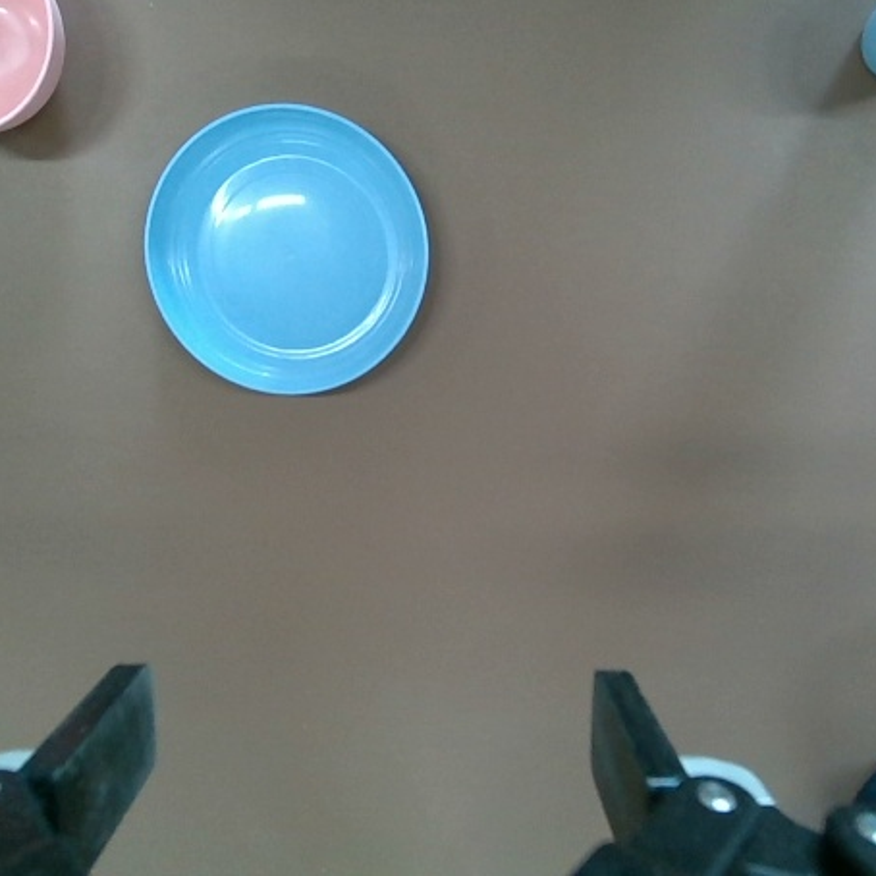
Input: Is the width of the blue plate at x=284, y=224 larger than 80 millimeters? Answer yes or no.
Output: Yes
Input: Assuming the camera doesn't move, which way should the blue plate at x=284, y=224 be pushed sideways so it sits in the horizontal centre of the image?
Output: right
